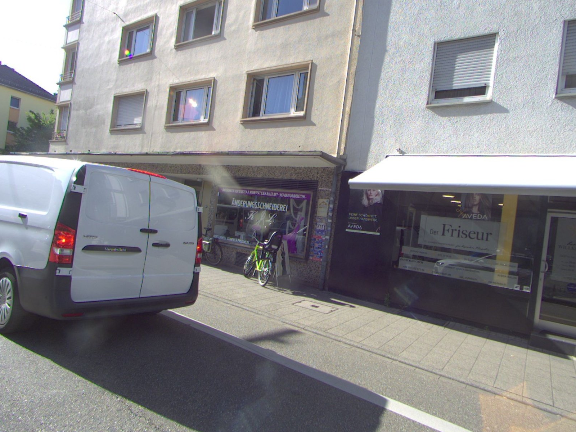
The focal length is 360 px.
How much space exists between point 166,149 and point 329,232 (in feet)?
23.5

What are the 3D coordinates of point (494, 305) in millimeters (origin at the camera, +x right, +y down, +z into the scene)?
(3827, 1584, 6370)

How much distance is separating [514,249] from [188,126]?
33.0 feet

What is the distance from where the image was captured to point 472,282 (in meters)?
6.66

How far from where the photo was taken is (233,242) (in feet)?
34.6

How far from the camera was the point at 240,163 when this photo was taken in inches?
401

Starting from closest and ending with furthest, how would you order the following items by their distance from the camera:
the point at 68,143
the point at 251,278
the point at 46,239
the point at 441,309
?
1. the point at 46,239
2. the point at 441,309
3. the point at 251,278
4. the point at 68,143

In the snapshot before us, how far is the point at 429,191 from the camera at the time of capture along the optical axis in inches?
216

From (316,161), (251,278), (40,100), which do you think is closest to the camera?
(316,161)

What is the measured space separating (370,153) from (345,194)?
1080 millimetres

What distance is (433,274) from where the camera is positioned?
706 cm

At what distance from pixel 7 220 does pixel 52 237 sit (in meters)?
0.96

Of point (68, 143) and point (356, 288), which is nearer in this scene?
point (356, 288)

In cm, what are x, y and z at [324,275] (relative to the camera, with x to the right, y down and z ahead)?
(89, 138, 847)

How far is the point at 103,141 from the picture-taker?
50.0ft

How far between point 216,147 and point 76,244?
8.06m

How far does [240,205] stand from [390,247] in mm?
4563

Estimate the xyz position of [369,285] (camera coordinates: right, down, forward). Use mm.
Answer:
(1834, 1498, 7818)

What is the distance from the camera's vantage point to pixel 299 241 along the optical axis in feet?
31.8

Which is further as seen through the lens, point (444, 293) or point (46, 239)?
point (444, 293)

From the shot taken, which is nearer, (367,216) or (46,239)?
(46,239)

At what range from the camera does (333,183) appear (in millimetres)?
8502

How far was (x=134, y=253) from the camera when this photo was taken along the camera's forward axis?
154 inches
